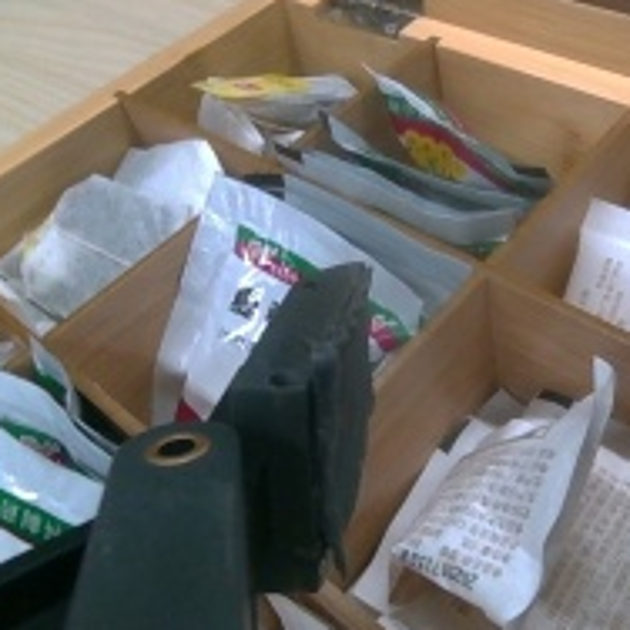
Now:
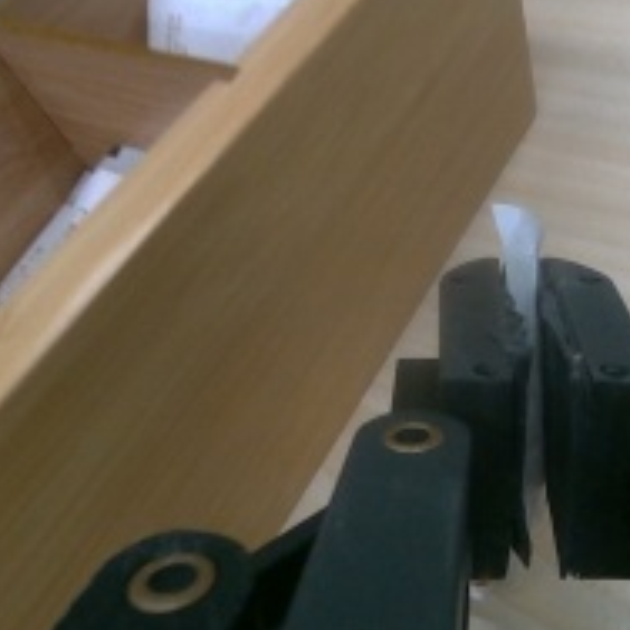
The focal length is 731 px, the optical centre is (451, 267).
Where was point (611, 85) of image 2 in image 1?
out of view
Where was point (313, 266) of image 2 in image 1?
out of view
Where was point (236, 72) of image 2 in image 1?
out of view
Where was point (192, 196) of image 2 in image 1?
out of view
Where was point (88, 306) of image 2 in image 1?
out of view
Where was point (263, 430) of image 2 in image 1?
out of view
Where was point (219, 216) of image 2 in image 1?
out of view
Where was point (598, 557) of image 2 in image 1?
on the gripper
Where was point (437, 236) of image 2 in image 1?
out of view
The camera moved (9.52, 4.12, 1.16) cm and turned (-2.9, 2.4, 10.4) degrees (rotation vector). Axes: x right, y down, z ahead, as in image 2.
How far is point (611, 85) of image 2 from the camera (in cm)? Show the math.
Match in image 1: out of view, so can't triangulate
Depth by eye ≈ 21.0 cm
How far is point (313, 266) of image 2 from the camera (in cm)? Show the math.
Match in image 1: out of view, so can't triangulate
Depth by eye ≈ 13.4 cm
